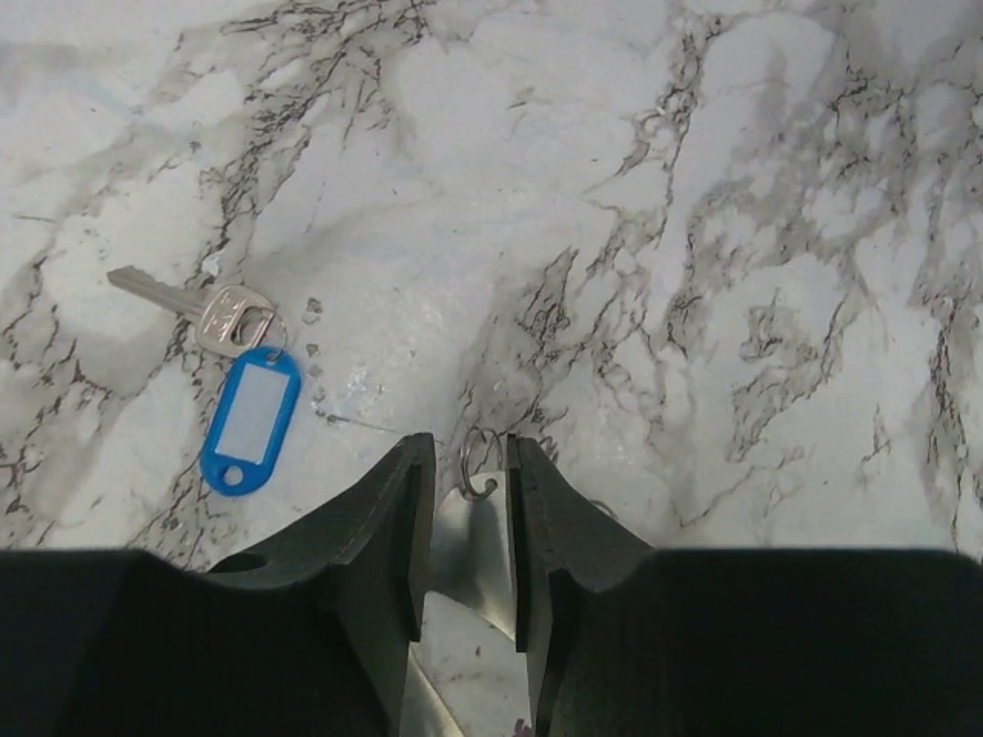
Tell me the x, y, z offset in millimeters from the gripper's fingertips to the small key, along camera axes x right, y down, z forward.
(-85, -39, 50)

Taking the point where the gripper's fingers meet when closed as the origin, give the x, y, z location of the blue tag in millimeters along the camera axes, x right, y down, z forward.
(-74, 2, 43)

